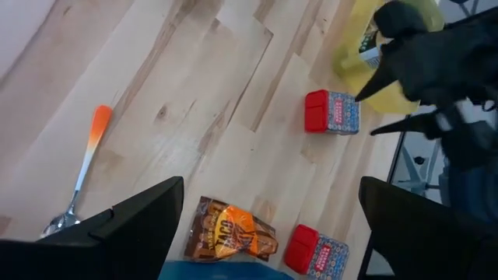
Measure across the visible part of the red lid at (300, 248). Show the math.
Real span ≈ 4.1 cm
Edges: (288, 244), (313, 253)
Apparent span = √((313 − 288)² + (253 − 244)²) = 27 px
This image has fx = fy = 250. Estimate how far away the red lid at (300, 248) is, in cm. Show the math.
Distance = focal length × real span / apparent span = 250 × 4.1 / 27 = 38.0 cm
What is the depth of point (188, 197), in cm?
32.5
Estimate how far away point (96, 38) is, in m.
0.280
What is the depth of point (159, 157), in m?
0.309
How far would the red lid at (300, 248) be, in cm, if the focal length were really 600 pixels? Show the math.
Distance = focal length × real span / apparent span = 600 × 4.1 / 27 = 91.1 cm
